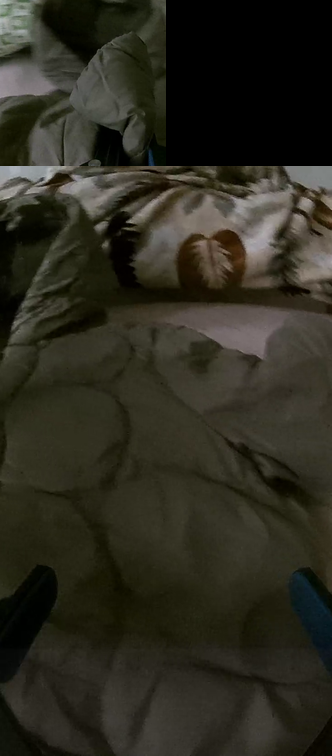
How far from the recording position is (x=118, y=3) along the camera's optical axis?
285 millimetres

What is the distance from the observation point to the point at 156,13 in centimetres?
26.3

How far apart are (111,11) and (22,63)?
293mm

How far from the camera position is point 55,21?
29.7 cm

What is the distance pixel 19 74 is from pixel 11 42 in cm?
9.2

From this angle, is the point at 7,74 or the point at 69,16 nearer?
the point at 69,16

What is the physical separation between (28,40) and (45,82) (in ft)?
0.367

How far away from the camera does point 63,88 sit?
30.5 cm

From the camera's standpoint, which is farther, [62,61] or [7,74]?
[7,74]

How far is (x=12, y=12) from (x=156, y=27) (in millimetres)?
321

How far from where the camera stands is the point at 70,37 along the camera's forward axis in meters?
0.338

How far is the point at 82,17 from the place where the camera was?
0.317 metres

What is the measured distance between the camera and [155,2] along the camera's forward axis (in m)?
0.258

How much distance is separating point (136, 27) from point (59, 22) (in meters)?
0.158

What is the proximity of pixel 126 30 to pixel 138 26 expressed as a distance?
27mm

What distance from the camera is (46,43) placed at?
287 millimetres

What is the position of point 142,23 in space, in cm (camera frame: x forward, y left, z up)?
(29.8, -11.4, 12.5)

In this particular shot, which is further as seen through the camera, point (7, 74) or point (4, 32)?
point (7, 74)

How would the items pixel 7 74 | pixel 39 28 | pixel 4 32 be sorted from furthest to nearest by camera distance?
pixel 7 74 → pixel 4 32 → pixel 39 28

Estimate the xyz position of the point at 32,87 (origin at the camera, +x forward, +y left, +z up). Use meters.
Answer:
(0.386, 0.127, -0.010)

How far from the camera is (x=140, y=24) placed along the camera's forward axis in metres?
0.300

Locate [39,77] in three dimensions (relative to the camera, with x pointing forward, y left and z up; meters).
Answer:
(0.410, 0.114, 0.015)

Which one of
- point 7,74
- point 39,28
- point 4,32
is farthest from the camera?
point 7,74
